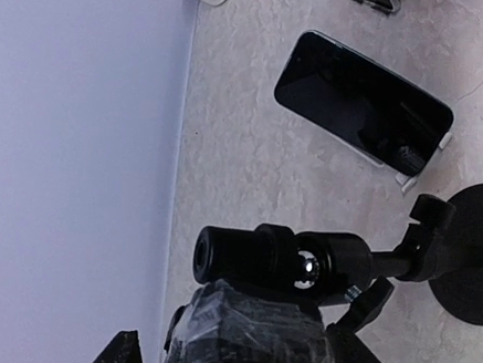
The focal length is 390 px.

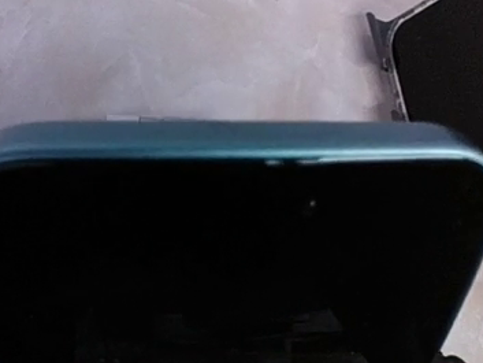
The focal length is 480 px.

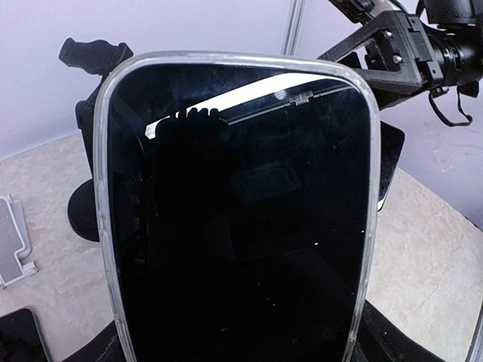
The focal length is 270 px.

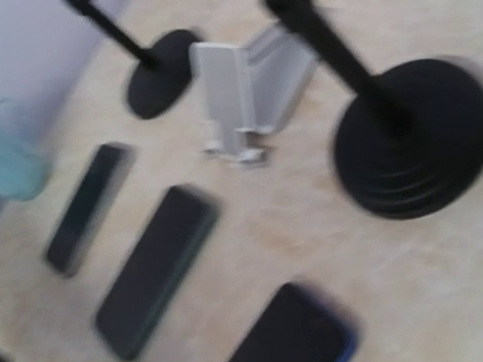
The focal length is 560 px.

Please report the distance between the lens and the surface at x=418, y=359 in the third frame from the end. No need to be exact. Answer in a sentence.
Relative to the camera, the surface at x=418, y=359 in the third frame from the end sits at a depth of 72 mm.

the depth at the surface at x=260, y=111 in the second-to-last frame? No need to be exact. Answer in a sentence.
The picture puts the surface at x=260, y=111 in the second-to-last frame at a depth of 62 mm.

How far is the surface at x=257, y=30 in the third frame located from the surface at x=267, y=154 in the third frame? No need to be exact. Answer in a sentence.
distance from the surface at x=257, y=30 in the third frame to the surface at x=267, y=154 in the third frame is roughly 684 mm

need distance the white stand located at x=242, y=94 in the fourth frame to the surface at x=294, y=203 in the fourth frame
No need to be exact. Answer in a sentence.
The actual distance between the white stand located at x=242, y=94 in the fourth frame and the surface at x=294, y=203 in the fourth frame is close to 91 mm.

